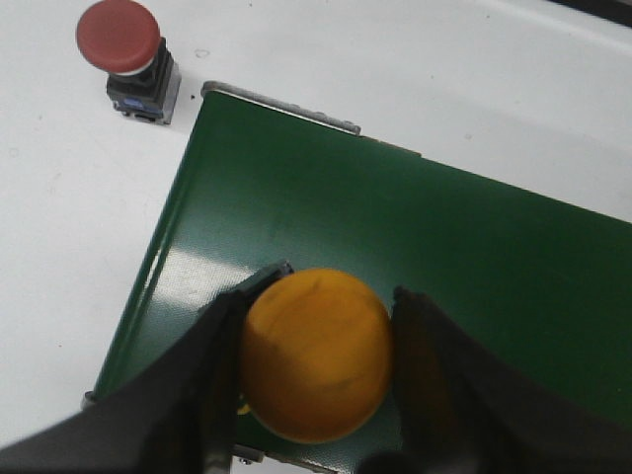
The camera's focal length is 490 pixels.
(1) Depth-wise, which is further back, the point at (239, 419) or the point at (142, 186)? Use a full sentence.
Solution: When the point at (239, 419) and the point at (142, 186) are compared by camera distance, the farther is the point at (142, 186).
